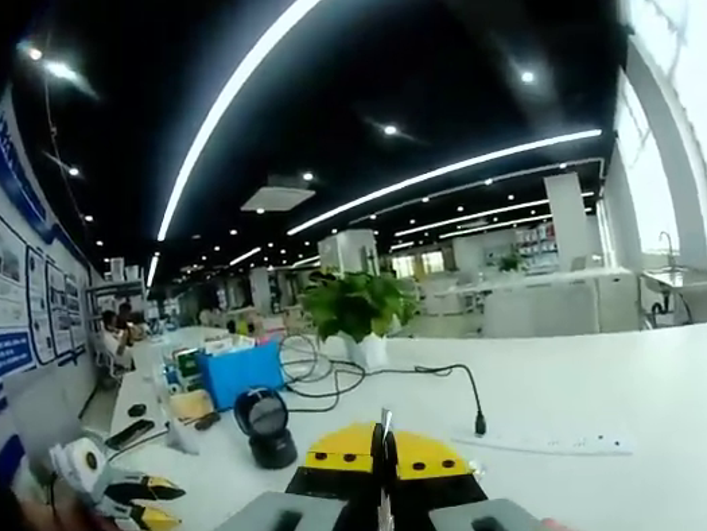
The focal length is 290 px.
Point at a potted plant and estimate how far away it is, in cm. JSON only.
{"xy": [358, 311], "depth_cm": 84.8}
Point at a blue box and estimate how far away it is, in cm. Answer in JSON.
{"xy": [239, 371], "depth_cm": 65.6}
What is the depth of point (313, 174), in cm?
381.7
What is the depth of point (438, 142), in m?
3.380
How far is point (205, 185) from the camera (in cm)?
327.8
